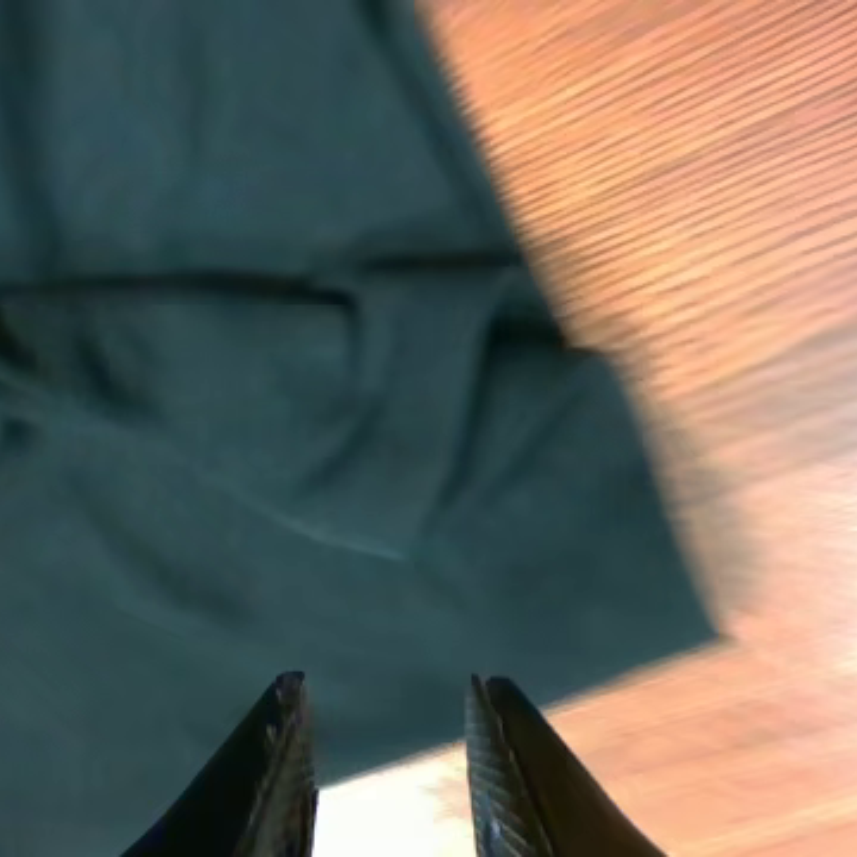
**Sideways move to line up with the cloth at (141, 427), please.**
Approximately 70 millimeters to the left.

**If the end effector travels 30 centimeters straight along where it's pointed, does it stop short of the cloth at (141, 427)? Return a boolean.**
false

